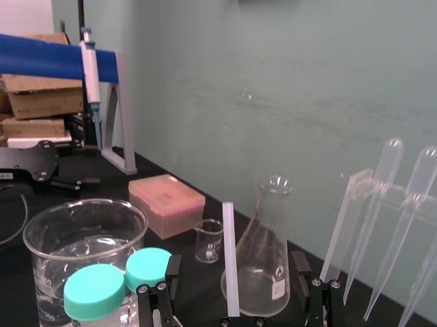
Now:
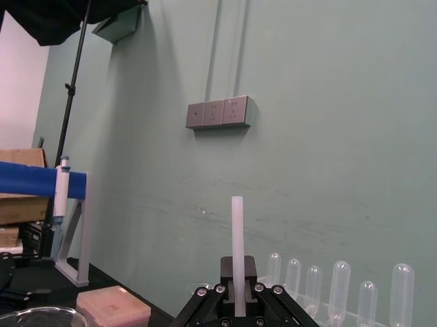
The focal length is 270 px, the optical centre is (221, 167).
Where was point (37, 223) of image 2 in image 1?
[79, 114]
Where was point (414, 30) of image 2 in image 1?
out of view
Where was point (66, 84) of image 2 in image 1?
out of view
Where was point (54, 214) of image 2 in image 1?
[89, 100]
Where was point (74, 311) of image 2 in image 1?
[128, 204]
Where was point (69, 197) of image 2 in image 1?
[101, 80]
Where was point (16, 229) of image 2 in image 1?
[61, 121]
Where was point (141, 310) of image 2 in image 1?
[195, 199]
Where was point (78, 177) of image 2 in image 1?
[107, 56]
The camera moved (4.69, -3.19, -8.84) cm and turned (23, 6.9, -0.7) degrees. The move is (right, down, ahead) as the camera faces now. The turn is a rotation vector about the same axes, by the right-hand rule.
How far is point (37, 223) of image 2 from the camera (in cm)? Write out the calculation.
Match in image 1: (79, 114)
Lens distortion: small
Corrected for the turn = (79, 114) rotated by (-23, -6.9, 0.7) degrees = (34, 222)
Disparity in x = 34 - 37 = -3 px, too small to triangulate
Depth ≈ 166.0 cm
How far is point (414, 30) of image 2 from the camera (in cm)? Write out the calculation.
Match in image 1: out of view, so can't triangulate
Depth ≈ 59.8 cm
